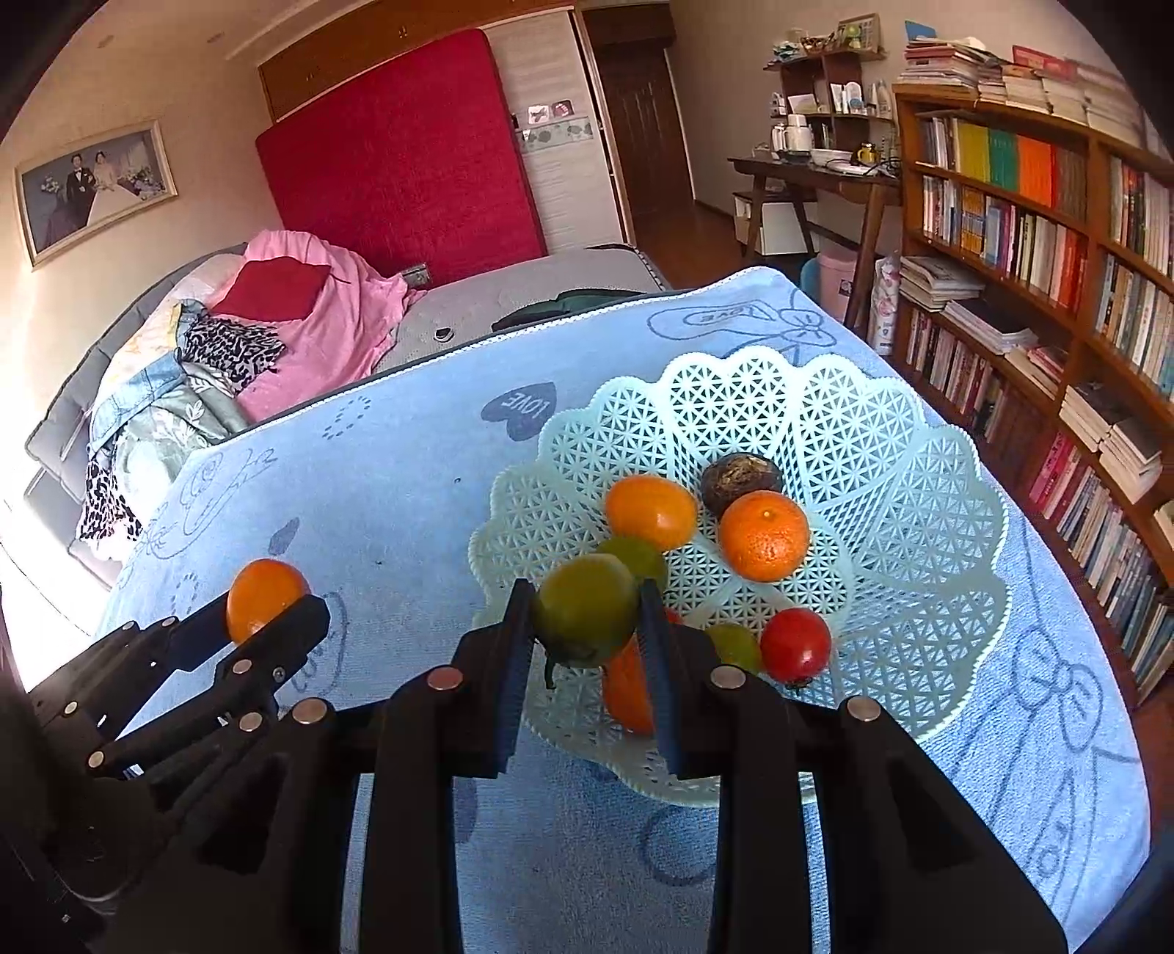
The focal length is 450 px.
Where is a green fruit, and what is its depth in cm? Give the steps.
Pixel: (637, 555)
Endpoints: (611, 538), (666, 582)
Span in pixels = √((666 − 611)² + (582 − 538)²) = 70 px
Physical span ≈ 3.0 cm
Distance from the camera = focal length × physical span / span in pixels = 450 × 3.0 / 70 = 19.3 cm
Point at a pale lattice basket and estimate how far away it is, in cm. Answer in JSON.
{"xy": [907, 518], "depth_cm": 16.3}
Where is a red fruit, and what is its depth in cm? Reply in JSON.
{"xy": [797, 641], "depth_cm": 14.0}
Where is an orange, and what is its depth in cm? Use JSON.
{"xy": [764, 534], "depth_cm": 16.8}
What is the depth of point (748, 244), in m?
2.385
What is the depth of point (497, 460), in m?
0.301
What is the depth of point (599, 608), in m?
0.105
